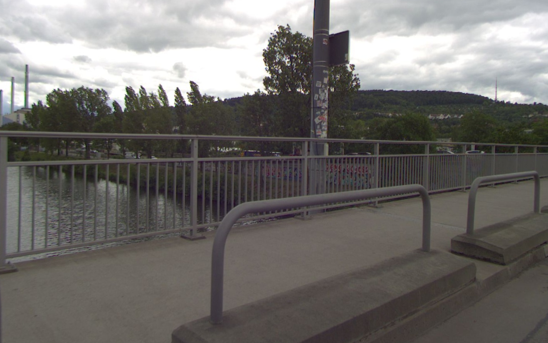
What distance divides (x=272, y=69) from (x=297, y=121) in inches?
408

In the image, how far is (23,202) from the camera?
3975 millimetres

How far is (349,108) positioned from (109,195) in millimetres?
64391

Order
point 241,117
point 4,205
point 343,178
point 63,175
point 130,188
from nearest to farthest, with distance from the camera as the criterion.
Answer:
point 4,205
point 63,175
point 130,188
point 343,178
point 241,117

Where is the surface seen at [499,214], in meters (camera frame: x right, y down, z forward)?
(4.12, 0.74, 8.07)

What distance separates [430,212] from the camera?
8101 millimetres

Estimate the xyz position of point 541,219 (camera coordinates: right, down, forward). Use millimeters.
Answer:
(4050, 679, 6744)

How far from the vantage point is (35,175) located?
13.2ft

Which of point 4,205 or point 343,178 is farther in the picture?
point 343,178

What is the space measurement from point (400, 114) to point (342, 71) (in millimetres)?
16028

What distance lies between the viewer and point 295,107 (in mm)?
65112

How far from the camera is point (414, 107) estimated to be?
182 ft

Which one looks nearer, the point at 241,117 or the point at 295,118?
the point at 295,118

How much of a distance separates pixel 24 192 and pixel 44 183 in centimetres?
30

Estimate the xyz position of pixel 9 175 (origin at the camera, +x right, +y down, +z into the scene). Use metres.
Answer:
(-2.58, 0.04, 3.83)

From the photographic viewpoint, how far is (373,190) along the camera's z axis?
28.0ft

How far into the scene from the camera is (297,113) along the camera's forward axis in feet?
200

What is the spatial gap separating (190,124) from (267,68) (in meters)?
19.4

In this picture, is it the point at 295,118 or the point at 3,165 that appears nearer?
the point at 3,165

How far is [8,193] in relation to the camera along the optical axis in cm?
386

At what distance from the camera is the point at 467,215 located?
7.93 m

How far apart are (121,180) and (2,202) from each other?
1.24 m

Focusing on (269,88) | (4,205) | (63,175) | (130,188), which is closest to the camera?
(4,205)
